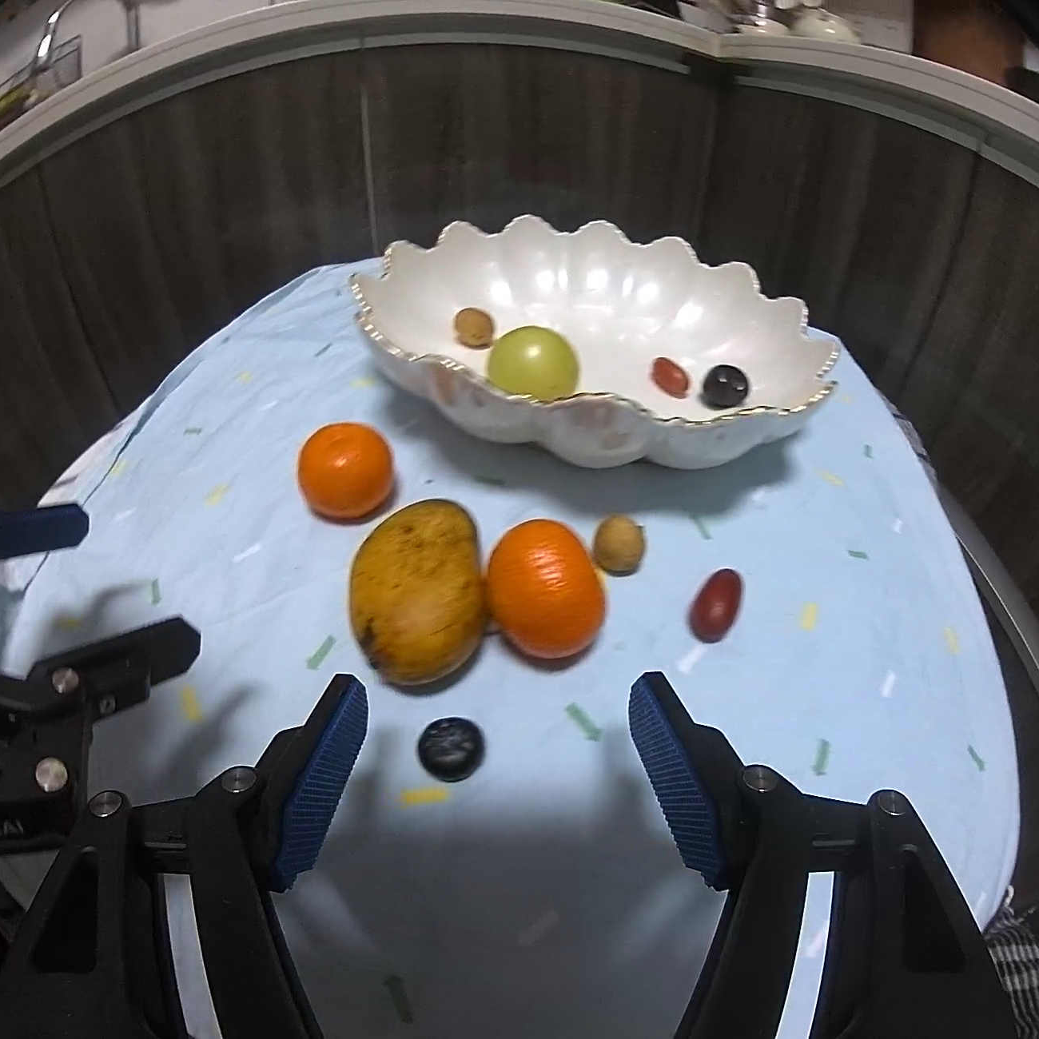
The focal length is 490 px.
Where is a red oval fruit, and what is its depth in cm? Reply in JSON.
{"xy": [714, 611], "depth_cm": 17.1}
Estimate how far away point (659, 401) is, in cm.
27.1
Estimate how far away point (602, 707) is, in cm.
16.0
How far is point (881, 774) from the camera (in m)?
0.132
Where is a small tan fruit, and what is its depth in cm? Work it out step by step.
Pixel: (620, 543)
Edge pixels: (595, 533), (643, 557)
Size in pixels = sqrt((643 - 595)**2 + (557 - 533)**2) = 54 px
Real size ~ 2.1 cm
Depth = focal length * real size / size in pixels = 490 * 2.1 / 54 = 19.1 cm
